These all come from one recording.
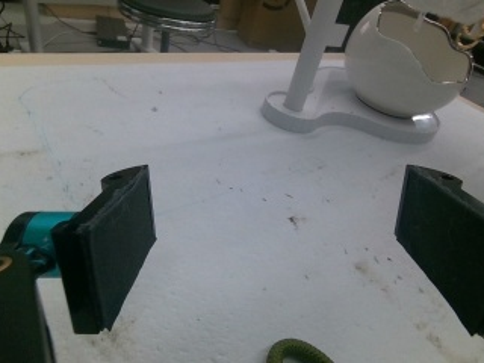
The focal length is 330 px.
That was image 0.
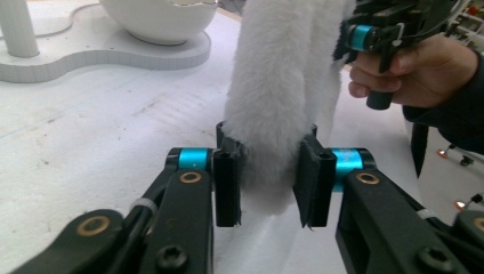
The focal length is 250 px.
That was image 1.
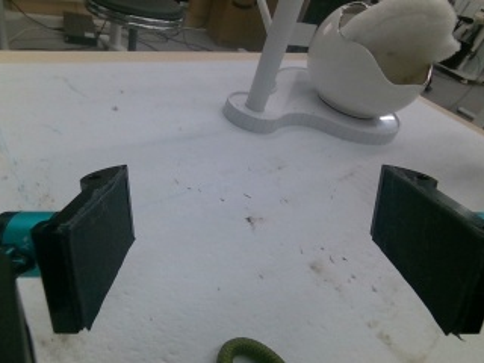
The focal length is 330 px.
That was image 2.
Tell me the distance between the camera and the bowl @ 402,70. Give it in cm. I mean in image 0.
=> Roughly 31.8 cm.
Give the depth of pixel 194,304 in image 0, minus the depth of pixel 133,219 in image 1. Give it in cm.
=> 9.4 cm.
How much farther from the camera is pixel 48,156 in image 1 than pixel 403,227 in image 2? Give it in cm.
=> 6.4 cm.
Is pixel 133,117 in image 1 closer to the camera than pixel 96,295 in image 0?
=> No.
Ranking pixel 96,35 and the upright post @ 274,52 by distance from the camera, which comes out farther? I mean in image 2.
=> Pixel 96,35.
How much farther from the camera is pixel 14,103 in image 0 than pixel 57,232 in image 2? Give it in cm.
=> 18.0 cm.
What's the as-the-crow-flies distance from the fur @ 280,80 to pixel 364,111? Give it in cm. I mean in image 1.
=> Roughly 31.1 cm.
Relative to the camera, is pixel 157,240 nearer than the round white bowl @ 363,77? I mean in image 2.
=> Yes.
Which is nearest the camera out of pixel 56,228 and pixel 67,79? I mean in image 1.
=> Pixel 56,228.
